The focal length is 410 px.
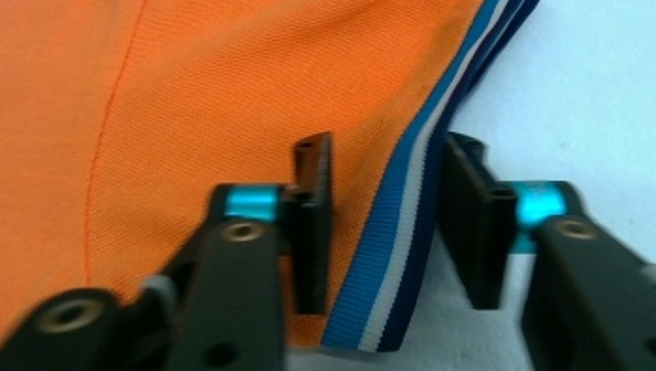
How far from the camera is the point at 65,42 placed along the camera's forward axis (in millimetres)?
149

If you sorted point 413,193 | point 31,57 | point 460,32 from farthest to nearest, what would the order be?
point 31,57 > point 460,32 > point 413,193

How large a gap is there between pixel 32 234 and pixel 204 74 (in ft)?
0.22

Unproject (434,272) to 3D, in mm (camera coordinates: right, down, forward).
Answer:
(27, 22, 101)

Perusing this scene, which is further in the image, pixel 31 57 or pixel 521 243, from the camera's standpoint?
pixel 31 57

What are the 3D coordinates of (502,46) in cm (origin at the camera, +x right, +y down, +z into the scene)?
(5.7, -4.5, 13.0)

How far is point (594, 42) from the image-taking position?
0.424 ft

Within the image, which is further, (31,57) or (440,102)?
(31,57)

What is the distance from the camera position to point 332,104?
11.8 centimetres

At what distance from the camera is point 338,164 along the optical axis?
0.11 meters

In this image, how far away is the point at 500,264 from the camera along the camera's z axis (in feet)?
0.26

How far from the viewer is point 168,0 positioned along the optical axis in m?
0.15

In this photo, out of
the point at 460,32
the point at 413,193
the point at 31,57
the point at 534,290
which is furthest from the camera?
the point at 31,57

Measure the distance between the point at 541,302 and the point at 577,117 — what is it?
2.91 inches

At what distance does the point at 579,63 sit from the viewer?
12.6 cm

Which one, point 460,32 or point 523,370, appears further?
point 460,32

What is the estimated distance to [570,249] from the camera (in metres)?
0.07

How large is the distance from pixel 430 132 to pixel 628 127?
2.57 inches

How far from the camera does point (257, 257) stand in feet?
0.22

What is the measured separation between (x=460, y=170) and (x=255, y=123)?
0.209 ft

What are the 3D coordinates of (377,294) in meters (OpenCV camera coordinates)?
(0.012, 0.026, 0.095)

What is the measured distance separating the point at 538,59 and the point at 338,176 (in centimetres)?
7.9

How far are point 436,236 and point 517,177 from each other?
3.4 centimetres
